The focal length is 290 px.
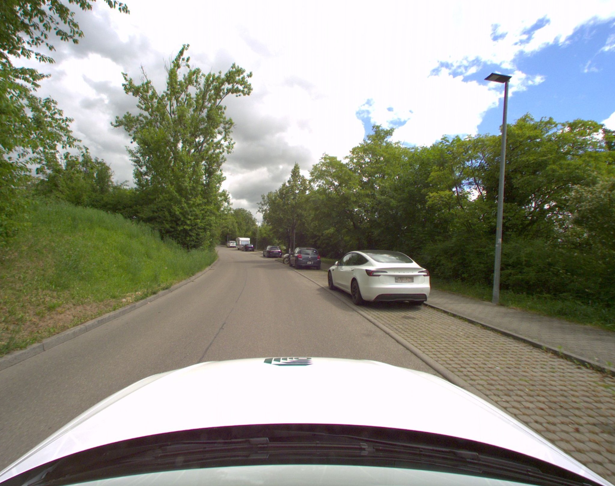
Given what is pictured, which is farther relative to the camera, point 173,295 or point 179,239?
point 179,239

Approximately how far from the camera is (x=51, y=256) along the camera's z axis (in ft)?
24.7

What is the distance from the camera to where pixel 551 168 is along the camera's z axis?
8.43 metres

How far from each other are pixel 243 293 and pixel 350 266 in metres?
3.79

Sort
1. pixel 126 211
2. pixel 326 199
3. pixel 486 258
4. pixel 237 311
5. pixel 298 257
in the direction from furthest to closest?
1. pixel 126 211
2. pixel 326 199
3. pixel 298 257
4. pixel 486 258
5. pixel 237 311

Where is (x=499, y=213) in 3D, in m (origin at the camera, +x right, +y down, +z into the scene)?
(6.16, -0.94, 10.01)

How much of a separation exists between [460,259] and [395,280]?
498cm

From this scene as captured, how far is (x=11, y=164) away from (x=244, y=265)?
18496 mm

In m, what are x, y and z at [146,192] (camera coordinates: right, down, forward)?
(-12.19, -3.79, 21.00)

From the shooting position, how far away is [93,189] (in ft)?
73.3

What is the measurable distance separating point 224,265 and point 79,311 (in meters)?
17.7

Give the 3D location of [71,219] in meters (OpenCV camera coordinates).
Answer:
(-10.05, -1.01, 11.51)

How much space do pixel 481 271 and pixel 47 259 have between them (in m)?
13.0

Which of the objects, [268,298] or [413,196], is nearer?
[268,298]

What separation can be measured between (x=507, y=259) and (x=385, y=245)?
1009 cm

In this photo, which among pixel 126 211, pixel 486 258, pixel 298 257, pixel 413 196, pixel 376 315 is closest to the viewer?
pixel 376 315

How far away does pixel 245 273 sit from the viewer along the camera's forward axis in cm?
1671

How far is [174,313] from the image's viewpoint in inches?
260

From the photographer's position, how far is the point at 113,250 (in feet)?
35.8

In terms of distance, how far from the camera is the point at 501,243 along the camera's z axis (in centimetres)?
968

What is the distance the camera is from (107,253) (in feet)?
34.0

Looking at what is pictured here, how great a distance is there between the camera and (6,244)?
4977mm

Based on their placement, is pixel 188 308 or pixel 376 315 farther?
pixel 188 308
